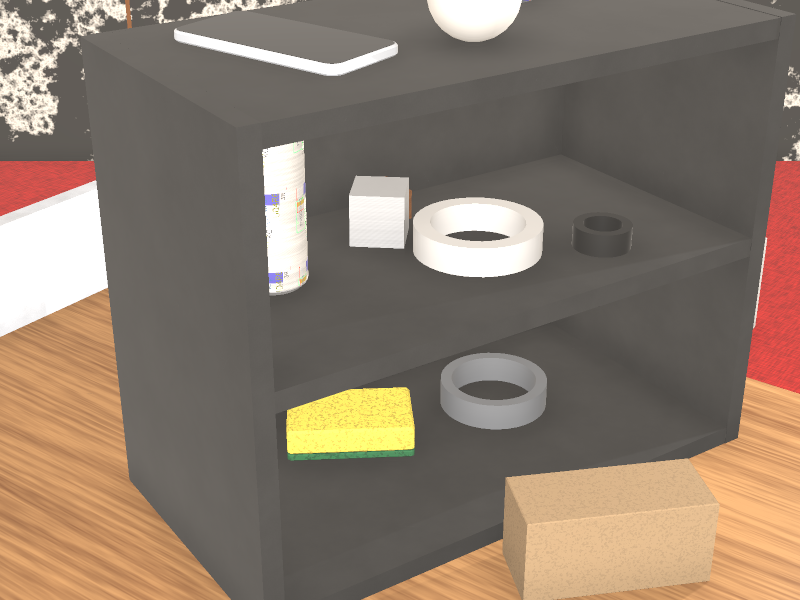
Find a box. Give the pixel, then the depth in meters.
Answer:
[608, 529], 0.929 meters

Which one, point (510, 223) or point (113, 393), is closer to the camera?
point (510, 223)

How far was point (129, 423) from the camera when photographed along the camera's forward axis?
1049mm

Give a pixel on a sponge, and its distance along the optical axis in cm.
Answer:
[353, 426], 108.0 cm

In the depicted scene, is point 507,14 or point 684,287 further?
point 684,287

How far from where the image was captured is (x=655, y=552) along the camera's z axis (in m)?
0.946

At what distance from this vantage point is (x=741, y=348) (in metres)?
1.099

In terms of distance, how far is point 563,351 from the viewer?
4.120 ft

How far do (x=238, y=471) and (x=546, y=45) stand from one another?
363 millimetres

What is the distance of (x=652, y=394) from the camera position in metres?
1.183

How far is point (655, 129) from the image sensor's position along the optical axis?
1.113 meters

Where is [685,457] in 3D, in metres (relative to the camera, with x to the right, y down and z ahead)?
(0.246, 0.136, 1.114)

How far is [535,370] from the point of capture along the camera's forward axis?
3.851ft

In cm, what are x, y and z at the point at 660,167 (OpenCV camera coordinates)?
(22.6, -11.5, 112.0)

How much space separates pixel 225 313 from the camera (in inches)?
32.38

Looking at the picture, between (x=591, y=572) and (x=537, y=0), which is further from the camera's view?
(x=537, y=0)

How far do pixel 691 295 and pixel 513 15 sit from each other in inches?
13.96

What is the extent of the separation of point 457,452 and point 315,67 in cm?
39.7

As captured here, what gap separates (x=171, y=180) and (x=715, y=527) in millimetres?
464
